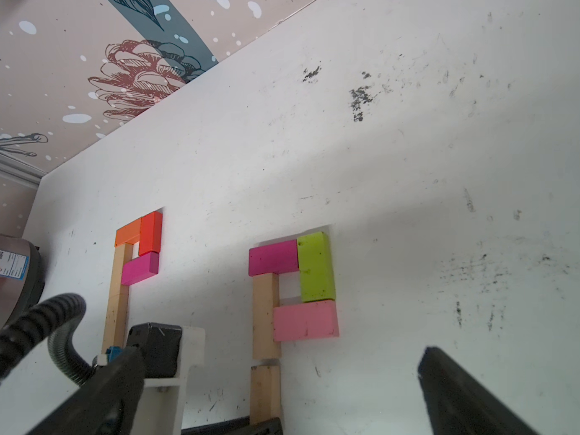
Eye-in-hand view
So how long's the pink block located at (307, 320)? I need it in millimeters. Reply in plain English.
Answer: It's 62 mm long.
